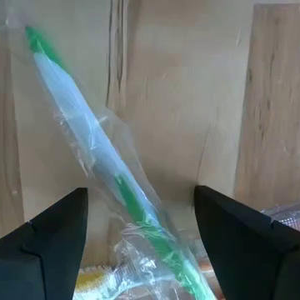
wrist cam up-down from the tool axis to the wrapped green-and-white toothbrush near x=90, y=150 - Up by 18 mm.
the wrapped green-and-white toothbrush near x=90, y=150 left-right offset relative to the gripper - Left by 22 mm.
